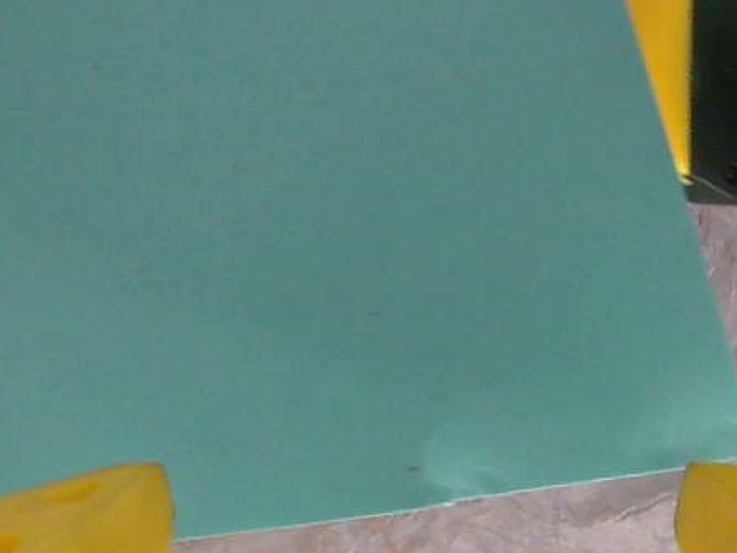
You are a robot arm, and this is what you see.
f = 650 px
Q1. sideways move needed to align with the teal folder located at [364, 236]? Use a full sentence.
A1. The off-center distance of the teal folder located at [364, 236] from the gripper centerline is 1.4 cm left.

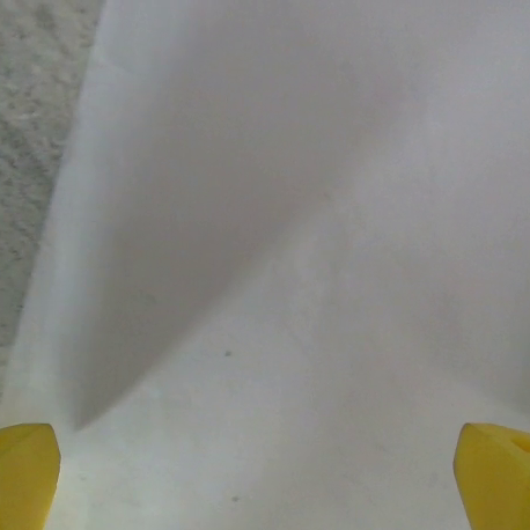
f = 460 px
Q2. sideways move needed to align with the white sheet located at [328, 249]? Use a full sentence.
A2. The off-center distance of the white sheet located at [328, 249] from the gripper centerline is 1.8 cm right.

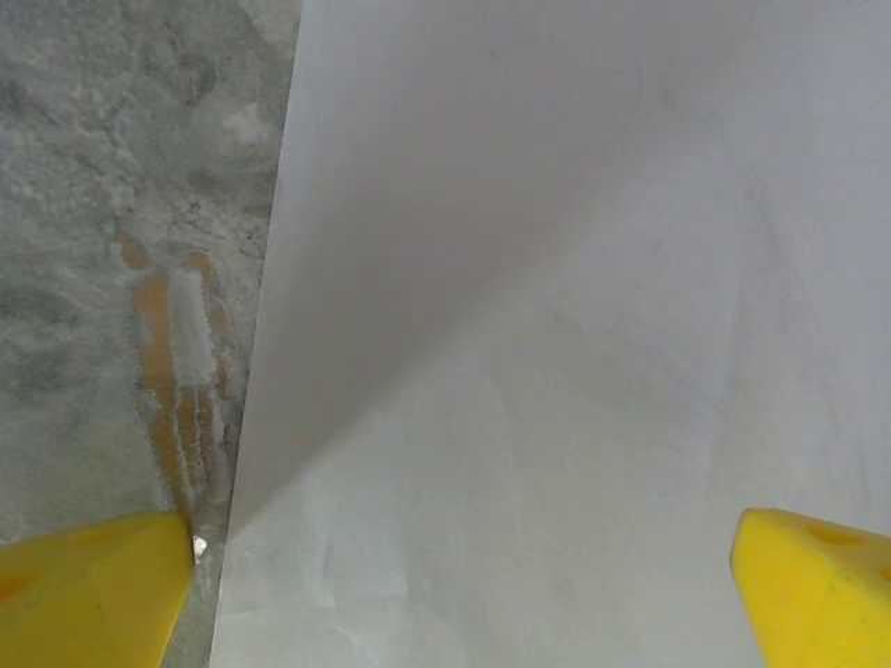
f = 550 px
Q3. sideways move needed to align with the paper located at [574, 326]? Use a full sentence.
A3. The off-center distance of the paper located at [574, 326] from the gripper centerline is 2.1 cm right.

